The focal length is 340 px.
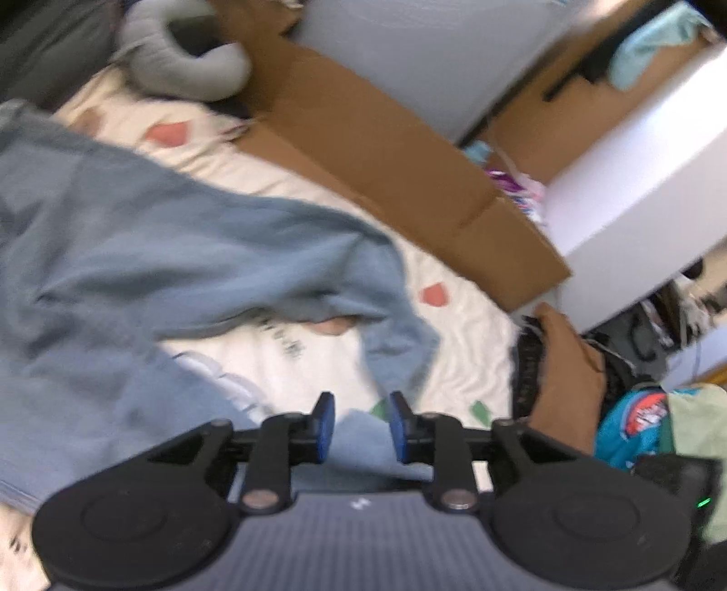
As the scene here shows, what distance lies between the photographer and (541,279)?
2.089ft

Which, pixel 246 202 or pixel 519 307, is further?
pixel 519 307

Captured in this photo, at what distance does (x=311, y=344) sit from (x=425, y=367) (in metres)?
0.183

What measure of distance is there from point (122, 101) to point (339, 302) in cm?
51.6

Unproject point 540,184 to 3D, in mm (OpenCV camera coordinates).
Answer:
(461, -345, 724)

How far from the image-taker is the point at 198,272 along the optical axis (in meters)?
0.379

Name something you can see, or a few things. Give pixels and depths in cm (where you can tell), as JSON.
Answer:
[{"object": "white cabinet", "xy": [636, 159]}, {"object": "flattened cardboard box", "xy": [372, 149], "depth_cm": 63.0}]

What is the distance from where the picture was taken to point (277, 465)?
72 mm

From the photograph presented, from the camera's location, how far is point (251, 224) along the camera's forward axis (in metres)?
0.450

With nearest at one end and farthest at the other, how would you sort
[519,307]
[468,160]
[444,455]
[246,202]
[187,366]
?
[444,455], [187,366], [246,202], [468,160], [519,307]

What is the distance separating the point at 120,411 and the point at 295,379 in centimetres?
21.4

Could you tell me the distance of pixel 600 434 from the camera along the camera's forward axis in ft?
1.960

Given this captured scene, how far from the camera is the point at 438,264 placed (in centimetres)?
68.8

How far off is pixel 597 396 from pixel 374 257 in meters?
0.612

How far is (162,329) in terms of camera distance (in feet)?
1.095

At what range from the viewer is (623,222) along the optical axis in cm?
50.7

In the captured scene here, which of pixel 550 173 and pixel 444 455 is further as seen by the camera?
pixel 550 173

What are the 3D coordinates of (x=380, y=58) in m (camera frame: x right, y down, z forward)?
(0.041, -0.515, 0.515)
